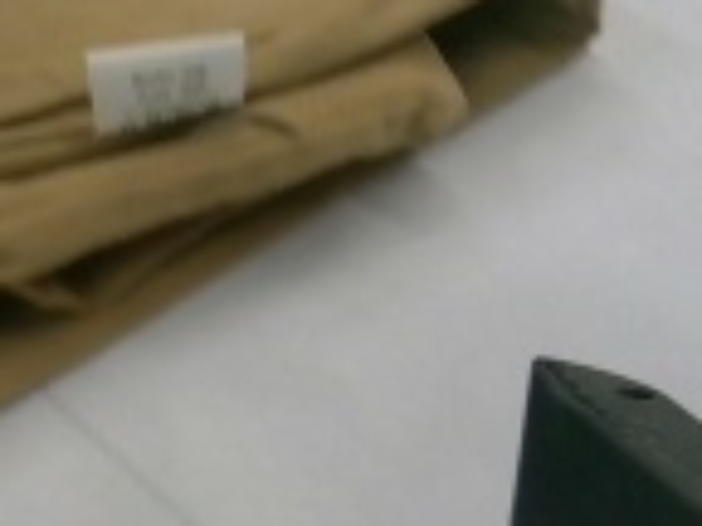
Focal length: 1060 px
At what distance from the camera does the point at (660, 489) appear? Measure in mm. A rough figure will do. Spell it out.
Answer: eighty-three millimetres
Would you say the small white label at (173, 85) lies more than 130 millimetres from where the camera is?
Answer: yes
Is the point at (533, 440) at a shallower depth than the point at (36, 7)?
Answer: yes
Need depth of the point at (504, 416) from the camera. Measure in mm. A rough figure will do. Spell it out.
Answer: one hundred eighty-three millimetres
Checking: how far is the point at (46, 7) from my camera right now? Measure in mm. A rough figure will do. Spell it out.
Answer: two hundred four millimetres
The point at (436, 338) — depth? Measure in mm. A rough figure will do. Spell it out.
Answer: one hundred ninety-one millimetres
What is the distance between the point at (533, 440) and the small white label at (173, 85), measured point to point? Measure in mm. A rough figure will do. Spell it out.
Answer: one hundred twelve millimetres
